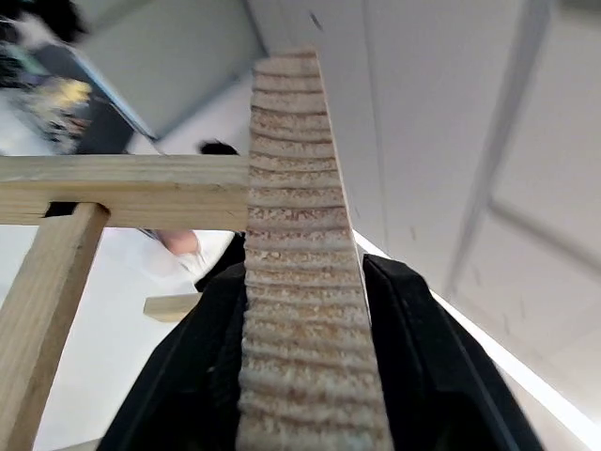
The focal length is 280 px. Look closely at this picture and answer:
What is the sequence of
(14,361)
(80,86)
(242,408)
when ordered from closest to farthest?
(242,408) → (14,361) → (80,86)

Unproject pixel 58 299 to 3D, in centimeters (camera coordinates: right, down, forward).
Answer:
(-9.1, 2.0, 10.3)

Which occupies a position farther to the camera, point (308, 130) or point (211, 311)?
point (308, 130)

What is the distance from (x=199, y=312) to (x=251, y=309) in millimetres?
12

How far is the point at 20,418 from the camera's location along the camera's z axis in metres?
0.085

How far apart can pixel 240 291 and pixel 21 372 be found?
8.6 centimetres

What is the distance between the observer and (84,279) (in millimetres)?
113

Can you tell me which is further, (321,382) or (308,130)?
(308,130)

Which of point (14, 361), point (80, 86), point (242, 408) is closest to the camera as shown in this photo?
point (242, 408)

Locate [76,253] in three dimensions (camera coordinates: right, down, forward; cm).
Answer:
(-9.3, 0.4, 11.3)

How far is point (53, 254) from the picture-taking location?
0.113 metres

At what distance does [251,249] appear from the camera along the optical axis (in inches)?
2.86

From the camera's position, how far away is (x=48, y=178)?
121mm

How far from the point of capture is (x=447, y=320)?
0.062m

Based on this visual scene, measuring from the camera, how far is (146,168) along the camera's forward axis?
0.118 meters

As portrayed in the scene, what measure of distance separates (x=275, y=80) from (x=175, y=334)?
9.7cm

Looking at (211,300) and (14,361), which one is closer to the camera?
(211,300)

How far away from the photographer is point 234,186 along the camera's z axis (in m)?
0.101

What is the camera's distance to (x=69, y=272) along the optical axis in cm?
10.9

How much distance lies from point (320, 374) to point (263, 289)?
0.022 meters

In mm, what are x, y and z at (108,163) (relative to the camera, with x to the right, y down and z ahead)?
(-87, -35, 123)

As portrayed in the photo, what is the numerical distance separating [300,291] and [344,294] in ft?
0.034
